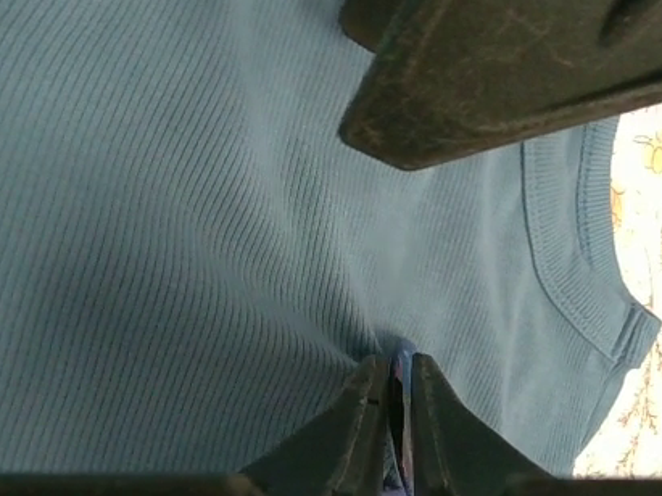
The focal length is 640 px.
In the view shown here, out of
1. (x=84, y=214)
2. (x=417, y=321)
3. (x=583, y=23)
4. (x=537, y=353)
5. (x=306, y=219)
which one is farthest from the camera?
(x=537, y=353)

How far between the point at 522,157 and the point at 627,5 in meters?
0.126

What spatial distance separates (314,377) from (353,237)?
1.42 inches

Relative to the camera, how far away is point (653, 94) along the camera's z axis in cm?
7.9

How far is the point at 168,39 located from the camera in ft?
0.425

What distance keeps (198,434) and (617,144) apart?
17.9cm

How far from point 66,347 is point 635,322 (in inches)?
7.86

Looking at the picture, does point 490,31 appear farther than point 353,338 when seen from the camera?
No

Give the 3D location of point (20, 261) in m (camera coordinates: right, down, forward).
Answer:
(-0.055, 0.003, 0.119)

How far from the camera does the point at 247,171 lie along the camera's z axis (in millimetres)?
139

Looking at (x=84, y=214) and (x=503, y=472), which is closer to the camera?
(x=503, y=472)

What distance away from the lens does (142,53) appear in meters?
0.128

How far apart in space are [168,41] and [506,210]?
0.111m

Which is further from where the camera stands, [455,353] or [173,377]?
[455,353]

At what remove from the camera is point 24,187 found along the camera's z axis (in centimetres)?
11.9

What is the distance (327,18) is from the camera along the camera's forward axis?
0.491 ft

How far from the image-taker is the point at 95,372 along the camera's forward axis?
127mm

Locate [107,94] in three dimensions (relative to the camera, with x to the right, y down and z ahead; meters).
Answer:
(-0.041, -0.028, 0.125)

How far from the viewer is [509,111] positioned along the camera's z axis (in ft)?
0.270

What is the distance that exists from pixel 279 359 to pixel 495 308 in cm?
7.8

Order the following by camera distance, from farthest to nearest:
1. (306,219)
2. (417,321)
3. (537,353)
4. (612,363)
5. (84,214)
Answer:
(612,363) > (537,353) > (417,321) > (306,219) > (84,214)

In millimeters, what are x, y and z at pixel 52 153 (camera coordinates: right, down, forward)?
(-50, -17, 121)

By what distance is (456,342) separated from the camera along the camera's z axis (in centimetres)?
18.2
